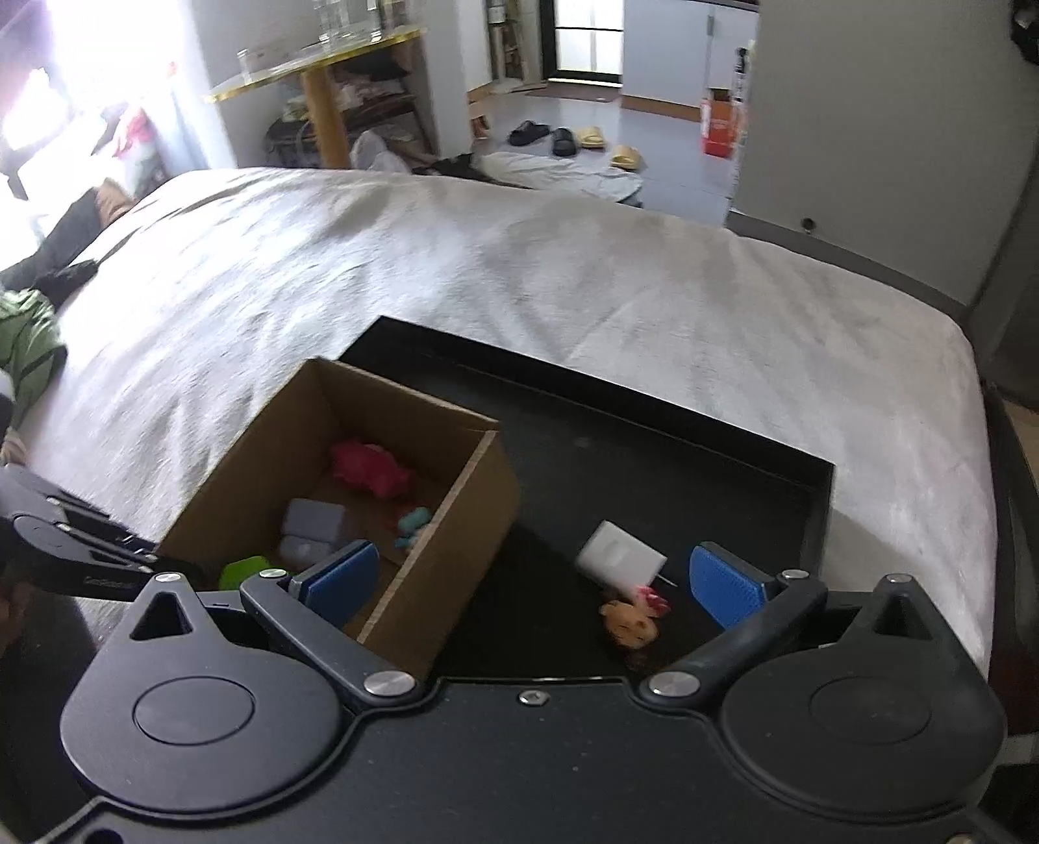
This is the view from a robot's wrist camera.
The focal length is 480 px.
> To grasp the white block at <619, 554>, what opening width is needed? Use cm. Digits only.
5.1
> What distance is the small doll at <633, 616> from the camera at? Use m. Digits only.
0.270
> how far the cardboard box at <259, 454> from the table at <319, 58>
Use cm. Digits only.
89.2
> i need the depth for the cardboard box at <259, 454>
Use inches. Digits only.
11.5
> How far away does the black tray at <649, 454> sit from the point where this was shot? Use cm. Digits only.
37.1
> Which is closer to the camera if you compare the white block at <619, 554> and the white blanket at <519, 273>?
white block
